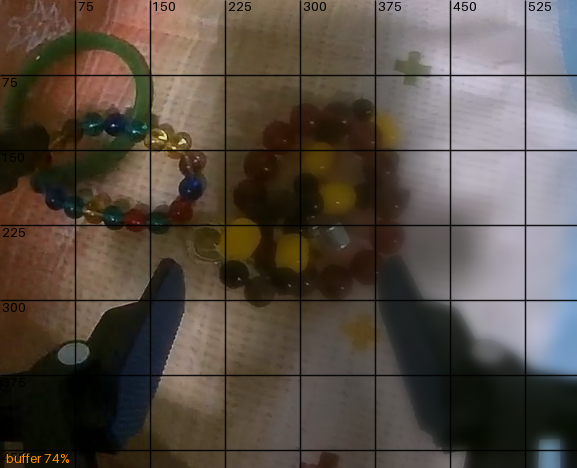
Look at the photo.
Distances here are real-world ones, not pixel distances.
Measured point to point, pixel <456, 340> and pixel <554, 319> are 10.6 cm apart.
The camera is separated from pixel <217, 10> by 18.5 cm.
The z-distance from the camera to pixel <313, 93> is 17.7 cm.
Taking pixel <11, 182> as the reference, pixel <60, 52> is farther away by 6.4 cm.
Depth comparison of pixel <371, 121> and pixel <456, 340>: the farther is pixel <371, 121>.
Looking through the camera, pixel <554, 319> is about 15.7 cm away.
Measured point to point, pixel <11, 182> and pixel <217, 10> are 12.5 cm apart.
